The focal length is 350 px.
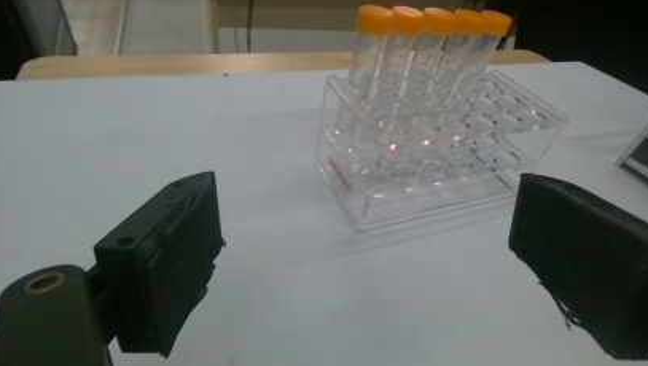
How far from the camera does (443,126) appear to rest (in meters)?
0.217

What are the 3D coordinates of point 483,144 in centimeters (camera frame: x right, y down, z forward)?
(11.4, -2.8, 24.5)

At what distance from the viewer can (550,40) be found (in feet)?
4.186

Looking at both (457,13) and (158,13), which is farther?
(158,13)

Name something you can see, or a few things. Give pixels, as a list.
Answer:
- clear rack (438, 164)

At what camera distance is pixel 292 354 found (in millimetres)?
166

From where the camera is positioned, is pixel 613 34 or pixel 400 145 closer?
pixel 400 145

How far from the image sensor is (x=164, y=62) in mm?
417

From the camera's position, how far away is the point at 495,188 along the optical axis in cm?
28.4

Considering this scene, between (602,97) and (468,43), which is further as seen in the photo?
(602,97)

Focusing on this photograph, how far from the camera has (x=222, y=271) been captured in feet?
0.641

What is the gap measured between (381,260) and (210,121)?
0.630 ft

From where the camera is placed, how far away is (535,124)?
234mm

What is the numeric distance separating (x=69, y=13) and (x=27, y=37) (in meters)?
1.496

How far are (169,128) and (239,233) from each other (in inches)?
5.11

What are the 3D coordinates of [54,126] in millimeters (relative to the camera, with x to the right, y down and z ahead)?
(-210, -44, 271)

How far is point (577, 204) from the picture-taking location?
3.02 inches

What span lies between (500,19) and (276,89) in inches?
8.54
